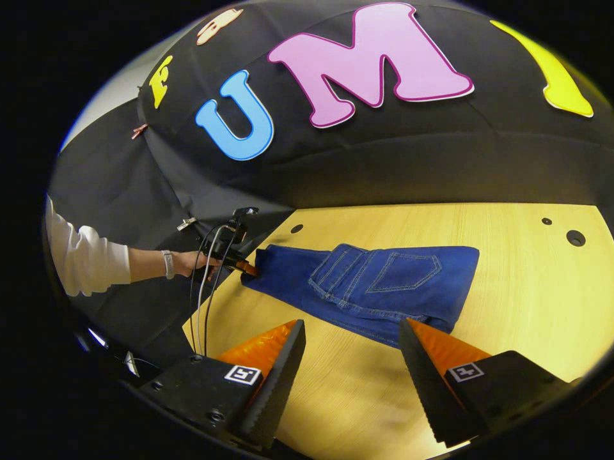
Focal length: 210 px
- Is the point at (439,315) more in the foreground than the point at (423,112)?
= yes
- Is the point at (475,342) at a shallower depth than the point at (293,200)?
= yes
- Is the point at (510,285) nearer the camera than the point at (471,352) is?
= no
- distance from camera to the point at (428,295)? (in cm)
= 24.8
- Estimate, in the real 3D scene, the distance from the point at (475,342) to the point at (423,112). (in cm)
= 44.8
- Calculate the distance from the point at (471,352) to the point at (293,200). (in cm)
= 78.7
